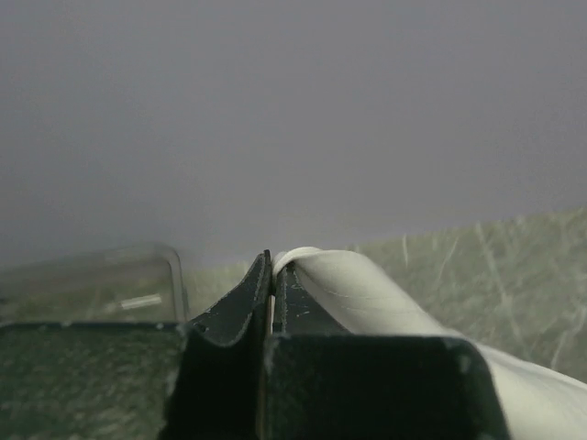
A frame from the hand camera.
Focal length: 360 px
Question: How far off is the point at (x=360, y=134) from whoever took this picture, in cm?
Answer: It's roughly 46.4 cm from the lens.

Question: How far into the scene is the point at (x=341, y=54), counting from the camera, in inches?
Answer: Approximately 15.0 in.

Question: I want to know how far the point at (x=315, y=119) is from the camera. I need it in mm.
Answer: I'd estimate 433 mm.

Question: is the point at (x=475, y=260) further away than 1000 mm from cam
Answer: No.

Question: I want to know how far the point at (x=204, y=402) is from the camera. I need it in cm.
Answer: Estimated at 4.5 cm.

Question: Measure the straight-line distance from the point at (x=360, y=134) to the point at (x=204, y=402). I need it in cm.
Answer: About 45.2 cm.

